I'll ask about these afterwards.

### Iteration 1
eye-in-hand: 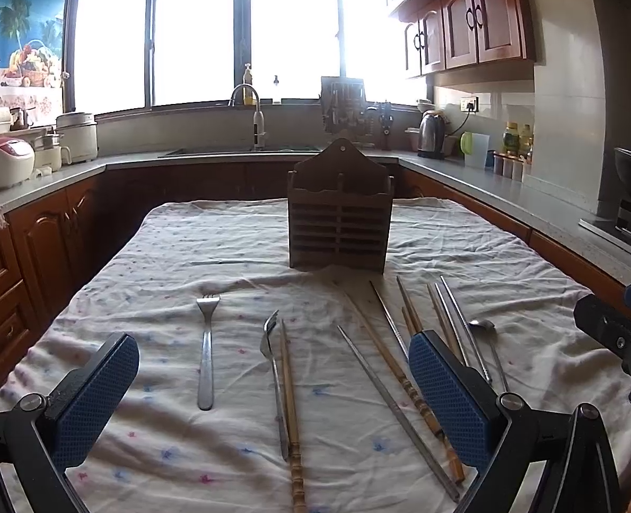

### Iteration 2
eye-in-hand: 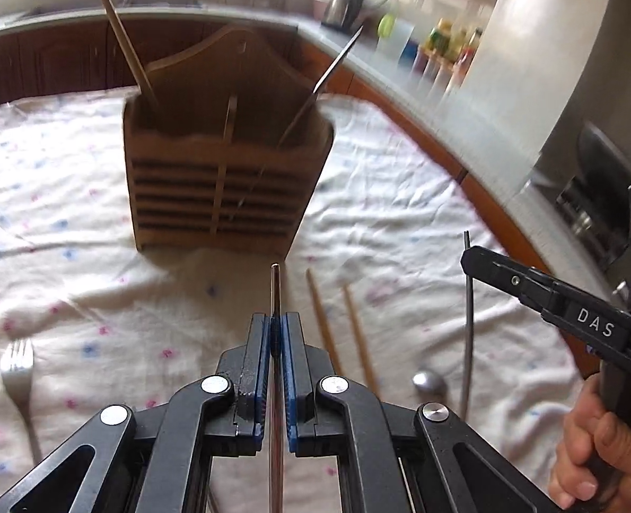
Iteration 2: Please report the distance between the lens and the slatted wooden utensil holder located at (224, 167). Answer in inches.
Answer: Roughly 8.6 inches from the viewpoint.
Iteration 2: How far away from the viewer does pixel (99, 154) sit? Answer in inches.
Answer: It's about 12.5 inches away.
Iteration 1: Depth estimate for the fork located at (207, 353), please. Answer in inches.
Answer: Somewhere near 11.6 inches.
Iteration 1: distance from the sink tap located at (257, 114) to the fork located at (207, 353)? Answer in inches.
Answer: Roughly 65.8 inches.
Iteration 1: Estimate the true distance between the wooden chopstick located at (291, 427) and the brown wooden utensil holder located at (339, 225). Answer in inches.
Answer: My estimate is 11.6 inches.
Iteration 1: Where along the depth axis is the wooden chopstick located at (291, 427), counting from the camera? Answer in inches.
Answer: It's about 8.7 inches away.
